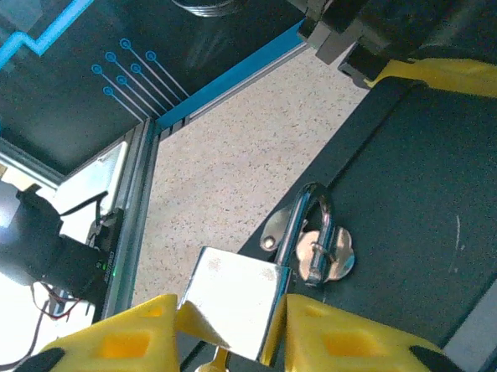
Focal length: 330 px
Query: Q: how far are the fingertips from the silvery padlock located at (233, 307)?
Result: About 9 millimetres from the silvery padlock located at (233, 307).
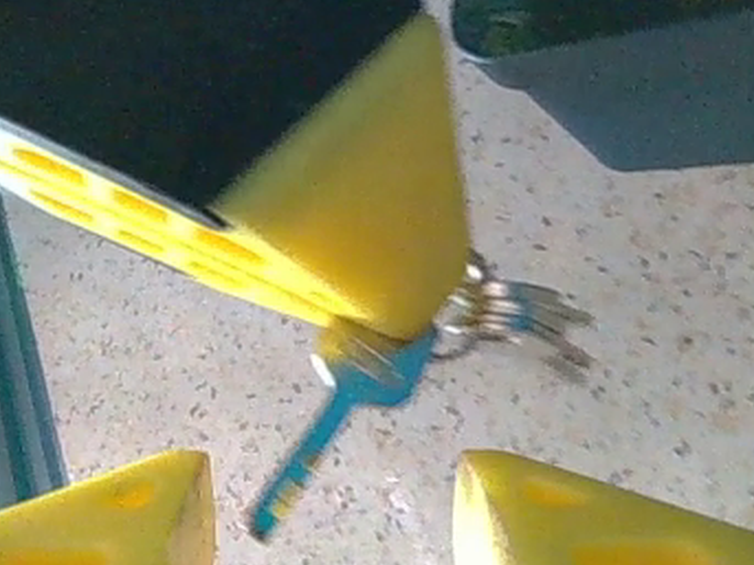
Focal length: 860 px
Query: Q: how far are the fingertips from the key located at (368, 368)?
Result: About 20 millimetres from the key located at (368, 368).
